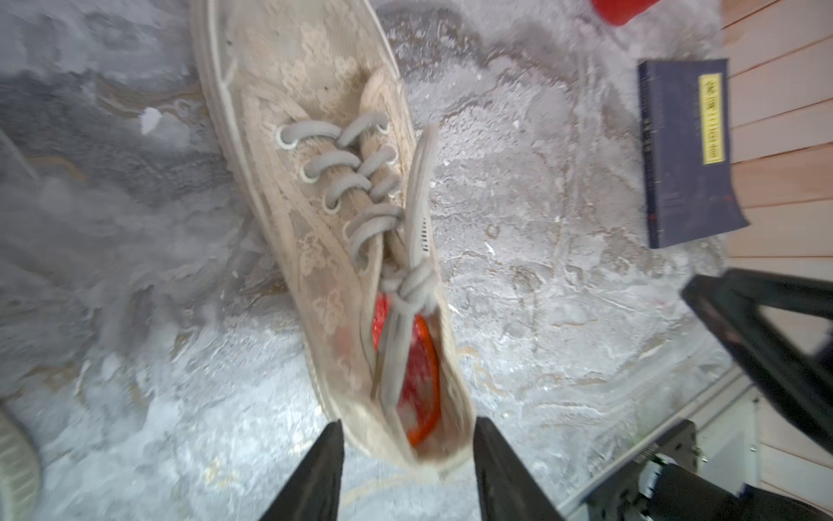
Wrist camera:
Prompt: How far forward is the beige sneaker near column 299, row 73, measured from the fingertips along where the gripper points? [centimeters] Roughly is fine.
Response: 9 centimeters

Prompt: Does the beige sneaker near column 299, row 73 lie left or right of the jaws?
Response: Left

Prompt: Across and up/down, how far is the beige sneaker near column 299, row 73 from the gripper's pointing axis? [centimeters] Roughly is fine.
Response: Left 5 centimeters and up 10 centimeters

